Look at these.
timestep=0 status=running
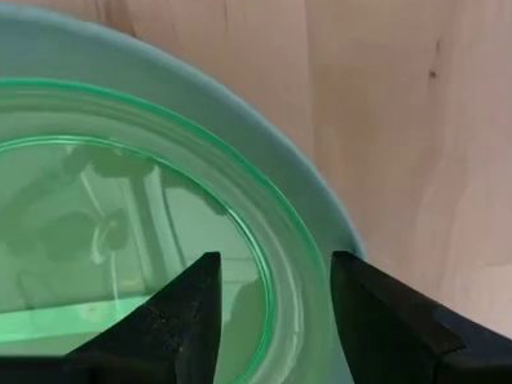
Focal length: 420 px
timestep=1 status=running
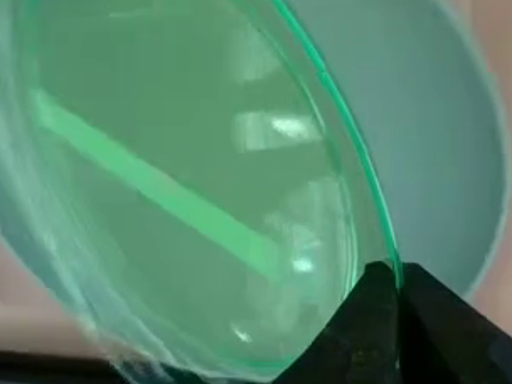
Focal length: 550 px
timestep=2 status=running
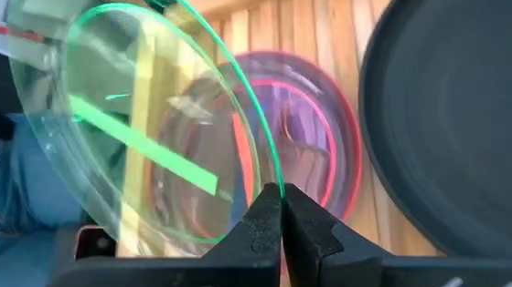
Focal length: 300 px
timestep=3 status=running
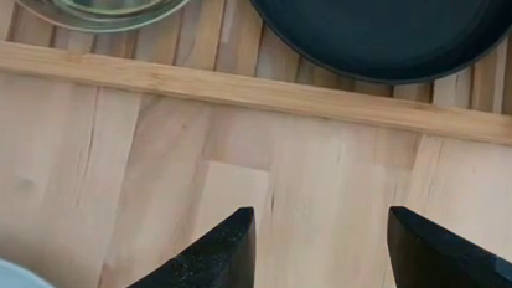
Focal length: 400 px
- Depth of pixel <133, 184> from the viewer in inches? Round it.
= 10
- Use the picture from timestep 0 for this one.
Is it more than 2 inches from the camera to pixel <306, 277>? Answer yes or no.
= Yes.
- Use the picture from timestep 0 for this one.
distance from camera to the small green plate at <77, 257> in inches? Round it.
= 5
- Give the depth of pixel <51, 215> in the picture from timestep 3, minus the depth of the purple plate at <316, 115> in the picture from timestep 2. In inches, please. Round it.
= 3
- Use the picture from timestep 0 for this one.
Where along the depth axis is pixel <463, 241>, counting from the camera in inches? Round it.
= 6
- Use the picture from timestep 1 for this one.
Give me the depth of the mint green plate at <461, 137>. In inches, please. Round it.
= 7
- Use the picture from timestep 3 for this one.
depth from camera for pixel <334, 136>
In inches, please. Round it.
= 10
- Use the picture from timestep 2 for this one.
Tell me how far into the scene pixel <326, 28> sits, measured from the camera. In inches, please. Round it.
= 8
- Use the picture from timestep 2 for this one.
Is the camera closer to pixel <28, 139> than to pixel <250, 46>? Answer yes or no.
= No.
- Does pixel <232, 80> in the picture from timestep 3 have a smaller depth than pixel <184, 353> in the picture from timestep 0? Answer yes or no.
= No.
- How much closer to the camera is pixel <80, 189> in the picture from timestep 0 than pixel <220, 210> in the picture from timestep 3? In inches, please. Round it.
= 6
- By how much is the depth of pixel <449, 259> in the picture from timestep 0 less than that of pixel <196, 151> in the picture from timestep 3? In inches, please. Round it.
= 5
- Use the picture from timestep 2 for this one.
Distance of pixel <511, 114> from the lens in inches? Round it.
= 6
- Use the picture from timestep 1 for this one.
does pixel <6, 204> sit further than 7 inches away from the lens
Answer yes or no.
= Yes.
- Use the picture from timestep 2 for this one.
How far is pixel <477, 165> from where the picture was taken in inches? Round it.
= 6
